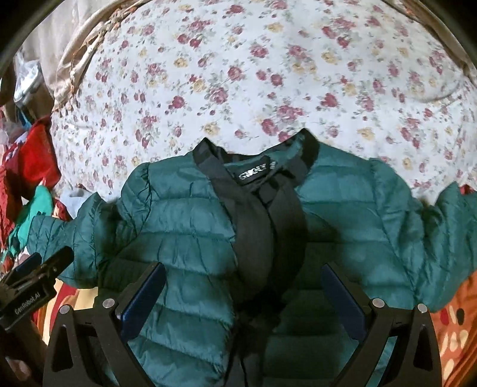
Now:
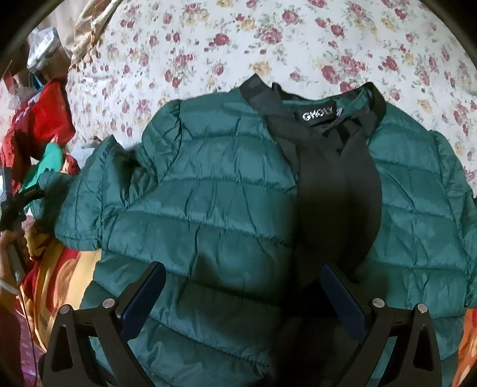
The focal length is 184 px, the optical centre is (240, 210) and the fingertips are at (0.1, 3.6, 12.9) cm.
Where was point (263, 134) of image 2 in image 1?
[210, 194]
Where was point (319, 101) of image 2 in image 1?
[256, 157]
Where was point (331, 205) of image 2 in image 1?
[259, 249]
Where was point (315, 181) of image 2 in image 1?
[247, 231]
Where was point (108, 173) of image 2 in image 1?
[97, 226]
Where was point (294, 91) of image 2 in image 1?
[237, 149]
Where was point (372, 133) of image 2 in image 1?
[302, 179]
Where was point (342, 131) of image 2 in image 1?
[273, 184]
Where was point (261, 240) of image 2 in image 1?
[210, 277]
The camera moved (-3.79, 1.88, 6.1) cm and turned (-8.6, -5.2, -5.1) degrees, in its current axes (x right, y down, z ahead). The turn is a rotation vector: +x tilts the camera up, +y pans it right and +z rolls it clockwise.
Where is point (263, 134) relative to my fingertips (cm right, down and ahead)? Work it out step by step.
In image 1: (210, 194)
Lens distortion: small
Corrected for the turn = (210, 194) rotated by (8.6, 5.2, 5.1) degrees = (229, 164)
Disparity in x = 229 − 263 = -34 px
Pixels from centre = 229 − 240 = -11 px
Depth = (focal length × move right − pixels from centre × move ahead) / disparity = (184 × (-3.79) − (-11) × 6.1) / (-34) = (-697.36 − (-67.1)) / (-34) = -630.26 / (-34) = 18.5 cm
Right of the camera ≈ 2.5 cm
Down from the camera ≈ -8.2 cm
Offset = (right, down, depth) − fingertips = (2.5, -8.2, 18.5) − (0.1, 3.6, 12.9) = (2.4, -11.8, 5.6) cm
Would closing now pinch that exact spot? no
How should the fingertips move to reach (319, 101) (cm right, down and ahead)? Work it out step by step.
In image 1: (256, 157)
Lens distortion: too large to triangulate
Depth by eye ≈ 16.4 cm
Right of the camera ≈ 8.8 cm
Down from the camera ≈ -12.2 cm
Offset = (right, down, depth) − fingertips = (8.8, -12.2, 16.4) − (0.1, 3.6, 12.9) = (8.7, -15.8, 3.5) cm
Would closing now pinch that exact spot? no
